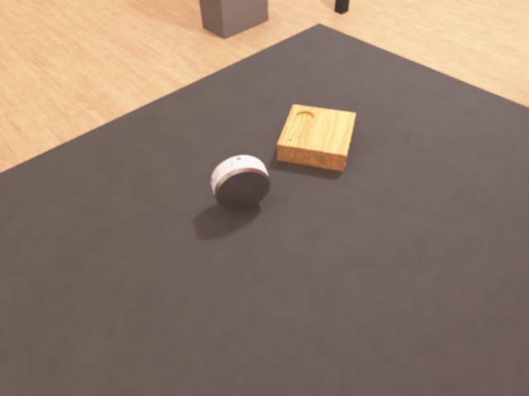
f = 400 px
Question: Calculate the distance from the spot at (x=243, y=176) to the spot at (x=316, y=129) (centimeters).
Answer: 20

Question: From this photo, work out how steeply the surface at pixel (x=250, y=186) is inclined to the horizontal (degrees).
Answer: 90

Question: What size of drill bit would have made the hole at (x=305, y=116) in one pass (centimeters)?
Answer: 3

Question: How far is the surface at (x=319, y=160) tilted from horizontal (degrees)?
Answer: 90

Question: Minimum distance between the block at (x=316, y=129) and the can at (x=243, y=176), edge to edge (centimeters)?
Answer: 8

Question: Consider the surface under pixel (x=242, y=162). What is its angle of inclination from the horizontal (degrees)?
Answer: 8

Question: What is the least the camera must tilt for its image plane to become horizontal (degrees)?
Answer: 43

